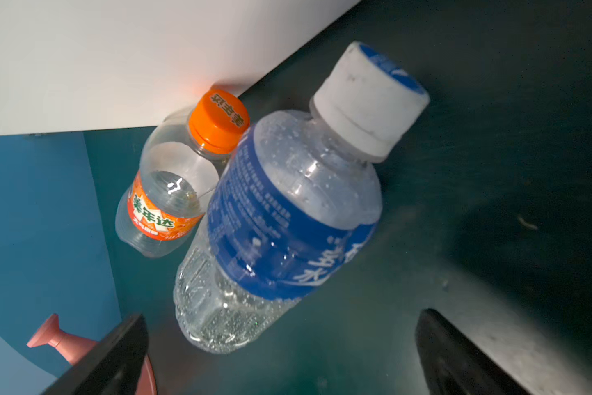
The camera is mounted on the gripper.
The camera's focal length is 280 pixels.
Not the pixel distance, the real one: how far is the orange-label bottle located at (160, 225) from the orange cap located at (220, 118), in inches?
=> My estimate is 3.5 in.
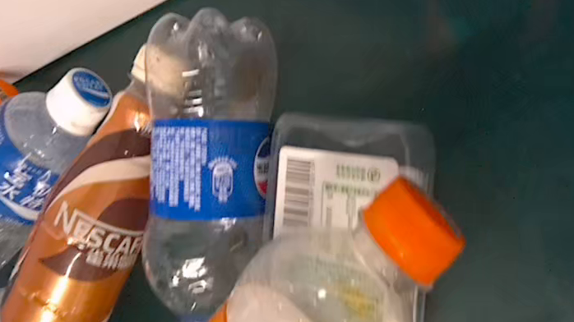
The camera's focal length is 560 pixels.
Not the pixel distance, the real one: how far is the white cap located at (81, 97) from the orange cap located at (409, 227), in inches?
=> My estimate is 8.0 in.
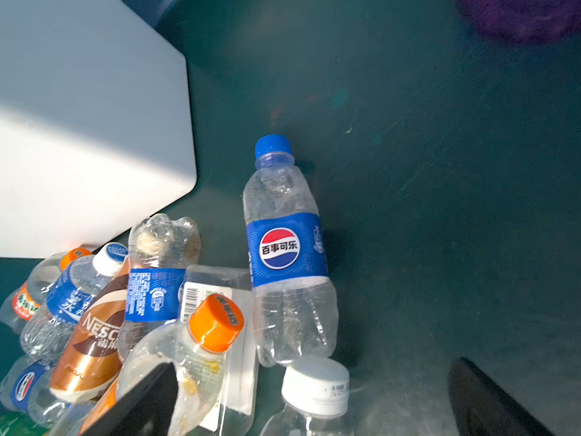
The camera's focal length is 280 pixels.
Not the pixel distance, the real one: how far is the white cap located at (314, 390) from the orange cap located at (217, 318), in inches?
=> My estimate is 2.7 in.
